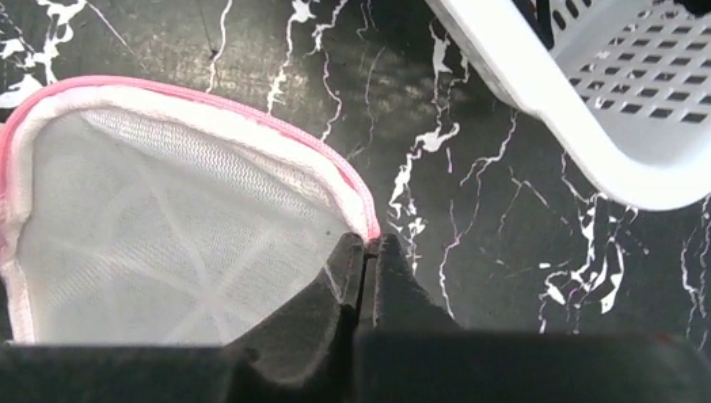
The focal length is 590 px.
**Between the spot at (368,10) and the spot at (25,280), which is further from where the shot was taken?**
The spot at (368,10)

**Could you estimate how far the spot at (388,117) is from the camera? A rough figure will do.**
26 centimetres

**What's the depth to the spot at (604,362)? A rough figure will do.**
3 centimetres

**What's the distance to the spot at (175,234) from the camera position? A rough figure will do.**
18 centimetres

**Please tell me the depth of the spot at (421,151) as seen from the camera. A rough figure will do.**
27 centimetres

